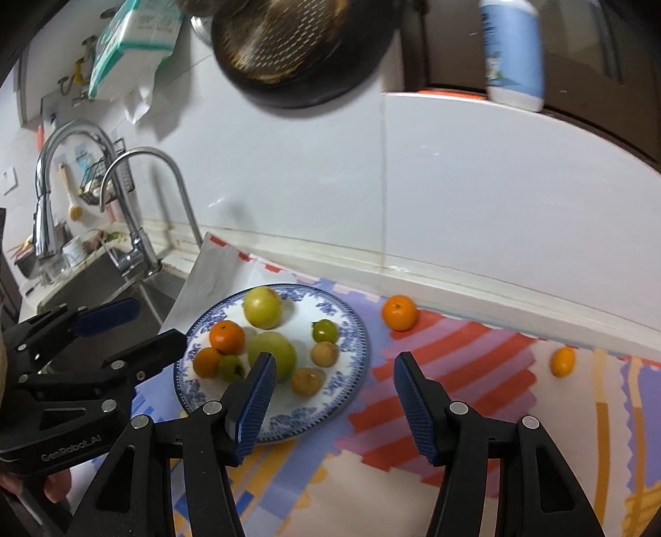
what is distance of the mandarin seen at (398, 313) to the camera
About 27.2 centimeters
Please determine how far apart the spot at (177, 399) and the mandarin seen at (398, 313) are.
About 26.3 centimeters
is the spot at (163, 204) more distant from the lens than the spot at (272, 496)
Yes
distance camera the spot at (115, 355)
About 8.7 centimeters
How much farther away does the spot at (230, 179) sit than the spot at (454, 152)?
About 15.8 centimeters
